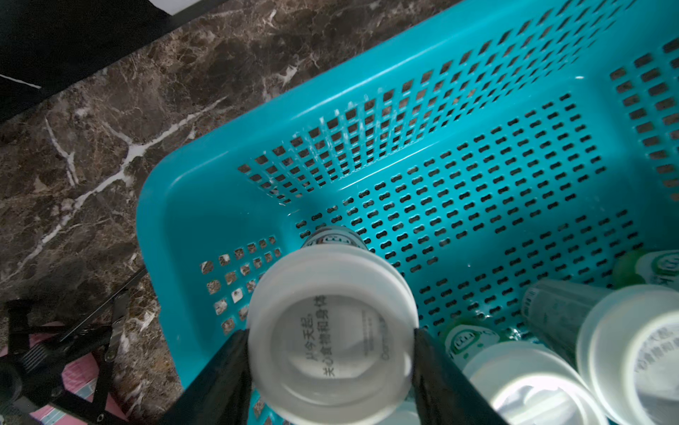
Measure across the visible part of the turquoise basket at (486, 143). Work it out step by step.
True size ≈ 19.9 cm
Edge pixels: (396, 37), (439, 331)
Size in the image = √((439 - 396)² + (331 - 37)²) = 297 px
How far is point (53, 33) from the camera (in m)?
0.22
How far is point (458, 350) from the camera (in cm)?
15.9
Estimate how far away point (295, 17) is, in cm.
21.5
